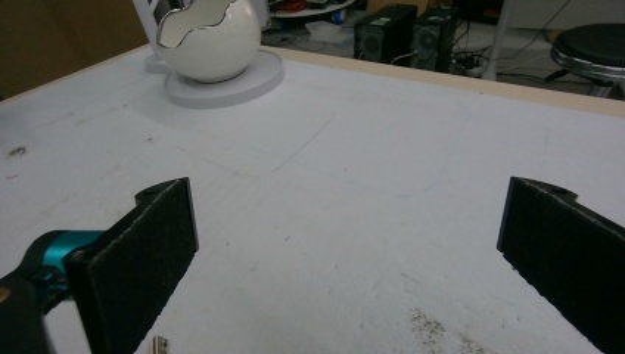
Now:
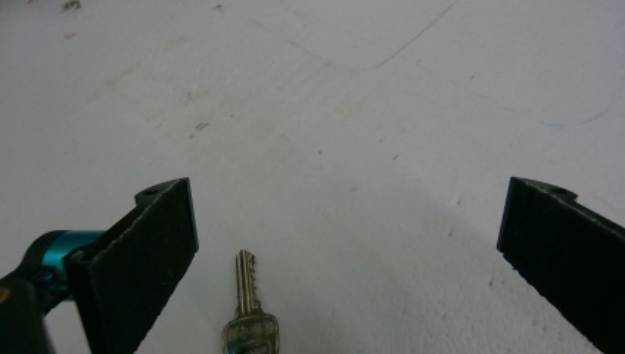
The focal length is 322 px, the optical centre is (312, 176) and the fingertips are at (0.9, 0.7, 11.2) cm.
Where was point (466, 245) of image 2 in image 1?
[341, 298]
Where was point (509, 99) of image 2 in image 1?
[371, 182]
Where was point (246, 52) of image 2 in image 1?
[171, 172]
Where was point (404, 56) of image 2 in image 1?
[295, 161]
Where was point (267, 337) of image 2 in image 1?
out of view
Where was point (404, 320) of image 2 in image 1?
out of view
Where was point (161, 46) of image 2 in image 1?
[97, 176]
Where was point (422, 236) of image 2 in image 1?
[307, 297]
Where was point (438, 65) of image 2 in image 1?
[320, 164]
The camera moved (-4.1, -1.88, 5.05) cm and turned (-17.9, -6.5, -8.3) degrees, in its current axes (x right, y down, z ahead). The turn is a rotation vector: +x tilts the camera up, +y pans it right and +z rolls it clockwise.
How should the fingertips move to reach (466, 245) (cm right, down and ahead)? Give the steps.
In image 1: (341, 298)
Lens distortion: small
Without the rotation = (341, 298) rotated by (17.9, 6.5, 8.3) degrees = (365, 198)
Shift in x = 365 − 466 = -101 px
Pixels from centre = 365 − 312 = 53 px
Depth = (focal length × move right − pixels from centre × move ahead) ÷ shift = (322 × (-4.1) − 53 × 5.05) ÷ (-101) = (-1320.2 − 267.65) ÷ (-101) = -1587.85 ÷ (-101) = 15.7 cm
Right of the camera = (x − centre x) × depth ÷ focal length = (466 − 312) × 15.7 ÷ 322 = 7.5 cm
Down from the camera = (y − centre y) × depth ÷ focal length = (245 − 176) × 15.7 ÷ 322 = 3.4 cm
Offset = (right, down, depth) − fingertips = (7.5, 3.4, 15.7) − (0.9, 0.7, 11.2) = (6.6, 2.7, 4.5) cm
Is that point where the fingertips would close? no
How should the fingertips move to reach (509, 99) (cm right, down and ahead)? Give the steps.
In image 1: (371, 182)
Lens distortion: small
Without the rotation = (371, 182) rotated by (17.9, 6.5, 8.3) degrees = (419, 90)
Shift in x = 419 − 509 = -90 px
Pixels from centre = 419 − 312 = 107 px
Depth = (focal length × move right − pixels from centre × move ahead) ÷ shift = (322 × (-4.1) − 107 × 5.05) ÷ (-90) = (-1320.2 − 540.35) ÷ (-90) = -1860.55 ÷ (-90) = 20.7 cm
Right of the camera = (x − centre x) × depth ÷ focal length = (509 − 312) × 20.7 ÷ 322 = 12.7 cm
Down from the camera = (y − centre y) × depth ÷ focal length = (99 − 176) × 20.7 ÷ 322 = -4.9 cm
Offset = (right, down, depth) − fingertips = (12.7, -4.9, 20.7) − (0.9, 0.7, 11.2) = (11.8, -5.6, 9.5) cm
Is that point where the fingertips would close? no
